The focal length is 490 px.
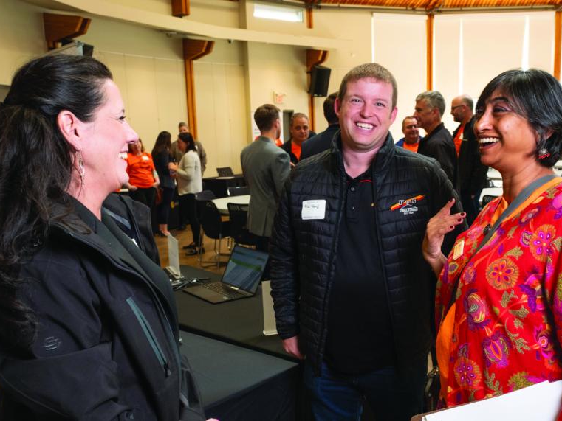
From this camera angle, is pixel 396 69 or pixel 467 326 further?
pixel 396 69

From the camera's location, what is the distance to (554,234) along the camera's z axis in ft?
3.50

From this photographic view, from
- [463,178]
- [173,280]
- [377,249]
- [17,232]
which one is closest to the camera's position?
[17,232]

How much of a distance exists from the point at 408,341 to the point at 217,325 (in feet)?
2.99

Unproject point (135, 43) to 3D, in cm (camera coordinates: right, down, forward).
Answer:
(-268, -309, 902)

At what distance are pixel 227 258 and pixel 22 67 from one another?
562 centimetres

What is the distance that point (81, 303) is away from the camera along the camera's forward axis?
932 mm

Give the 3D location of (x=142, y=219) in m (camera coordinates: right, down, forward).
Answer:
(-0.40, 0.03, 1.42)

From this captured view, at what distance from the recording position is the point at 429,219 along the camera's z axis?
1.71 meters

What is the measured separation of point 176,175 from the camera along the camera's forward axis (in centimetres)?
746

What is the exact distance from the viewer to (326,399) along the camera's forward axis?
178 cm

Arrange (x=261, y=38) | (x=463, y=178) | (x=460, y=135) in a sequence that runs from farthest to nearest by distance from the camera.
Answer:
(x=261, y=38), (x=460, y=135), (x=463, y=178)

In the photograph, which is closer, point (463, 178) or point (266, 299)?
point (266, 299)

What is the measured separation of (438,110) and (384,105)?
2.86 m

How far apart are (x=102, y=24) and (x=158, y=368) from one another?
8.63 meters

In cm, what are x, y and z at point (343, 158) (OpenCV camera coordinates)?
(23, -19, 180)

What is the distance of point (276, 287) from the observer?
1904 mm

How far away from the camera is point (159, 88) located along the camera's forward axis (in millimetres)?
9493

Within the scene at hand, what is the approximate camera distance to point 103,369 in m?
0.93

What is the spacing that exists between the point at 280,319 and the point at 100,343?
3.26 ft

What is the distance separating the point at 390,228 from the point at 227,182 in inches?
297

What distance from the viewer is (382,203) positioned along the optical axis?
1691 millimetres

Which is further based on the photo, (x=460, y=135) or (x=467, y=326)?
(x=460, y=135)
